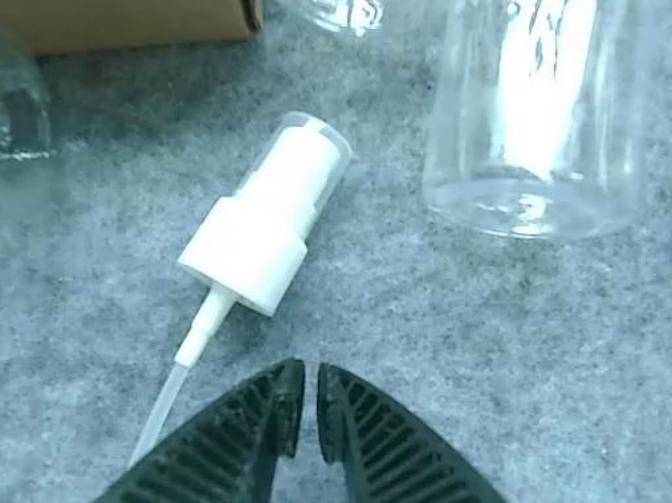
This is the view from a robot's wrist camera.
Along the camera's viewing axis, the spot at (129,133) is 6in out.
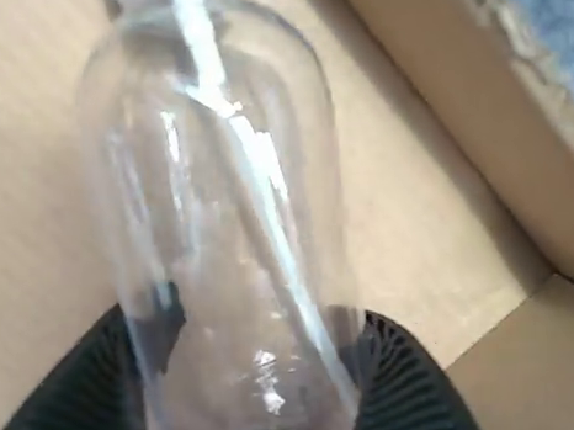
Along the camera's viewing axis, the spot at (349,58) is 4in out.
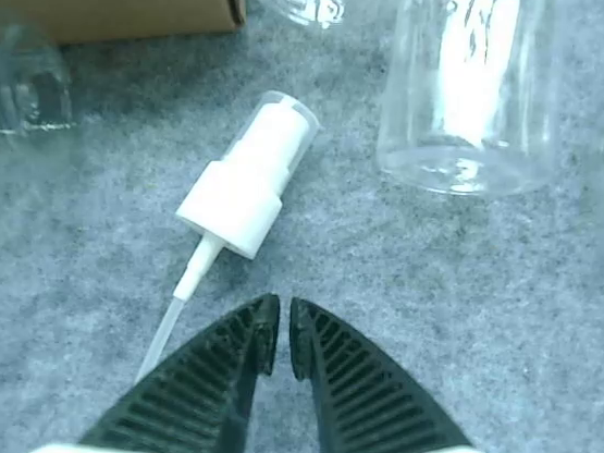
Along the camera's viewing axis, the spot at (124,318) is 5in out.
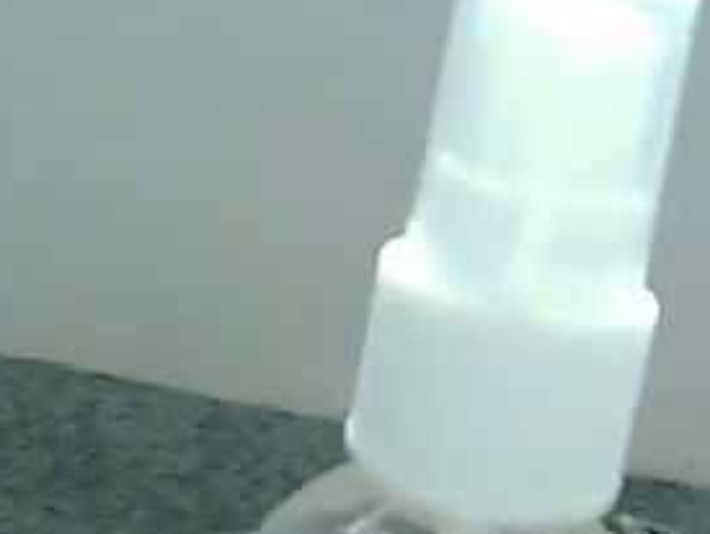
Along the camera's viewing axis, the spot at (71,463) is 11in out.
